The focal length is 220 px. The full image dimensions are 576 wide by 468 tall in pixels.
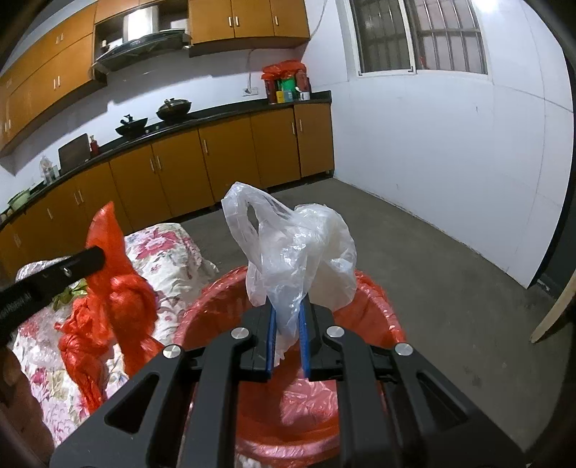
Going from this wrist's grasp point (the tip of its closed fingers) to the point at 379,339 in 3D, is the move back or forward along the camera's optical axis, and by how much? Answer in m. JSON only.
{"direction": "forward", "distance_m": 0.112}

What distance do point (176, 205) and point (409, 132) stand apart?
1.767 m

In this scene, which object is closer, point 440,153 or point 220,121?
point 440,153

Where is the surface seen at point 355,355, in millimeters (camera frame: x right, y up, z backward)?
(22, -39, -62)

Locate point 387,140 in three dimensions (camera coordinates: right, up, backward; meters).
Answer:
(0.700, 0.656, -1.347)

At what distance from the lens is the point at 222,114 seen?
1.447 metres

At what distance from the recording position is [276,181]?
74.45 inches

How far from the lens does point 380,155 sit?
1470 millimetres

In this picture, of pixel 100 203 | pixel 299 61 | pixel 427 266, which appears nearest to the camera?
pixel 427 266

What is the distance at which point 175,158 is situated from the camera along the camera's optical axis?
1.444 meters

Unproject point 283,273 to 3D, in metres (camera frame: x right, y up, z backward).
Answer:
(-0.002, -0.018, -0.102)

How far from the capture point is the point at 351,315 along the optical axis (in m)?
0.310

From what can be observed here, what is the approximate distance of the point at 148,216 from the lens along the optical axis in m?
1.526

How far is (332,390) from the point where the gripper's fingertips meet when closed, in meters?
0.263

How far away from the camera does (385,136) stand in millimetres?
1349

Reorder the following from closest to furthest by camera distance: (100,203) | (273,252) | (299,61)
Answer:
(273,252)
(100,203)
(299,61)

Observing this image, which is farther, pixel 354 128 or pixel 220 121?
pixel 354 128

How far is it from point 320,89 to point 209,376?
225.0cm

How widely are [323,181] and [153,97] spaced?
6.117ft

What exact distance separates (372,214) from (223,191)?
1.154 m

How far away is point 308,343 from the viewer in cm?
7.4

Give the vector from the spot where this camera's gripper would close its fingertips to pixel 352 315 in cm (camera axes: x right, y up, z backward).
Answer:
(9.7, -8.7, -17.9)

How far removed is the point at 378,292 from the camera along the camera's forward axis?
0.274 m

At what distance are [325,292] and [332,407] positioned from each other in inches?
10.70

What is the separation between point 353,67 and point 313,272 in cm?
193.2

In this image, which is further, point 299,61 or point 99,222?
point 299,61

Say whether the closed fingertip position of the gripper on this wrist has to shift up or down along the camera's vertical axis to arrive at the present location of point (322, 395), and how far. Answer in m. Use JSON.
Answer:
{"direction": "down", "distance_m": 0.212}
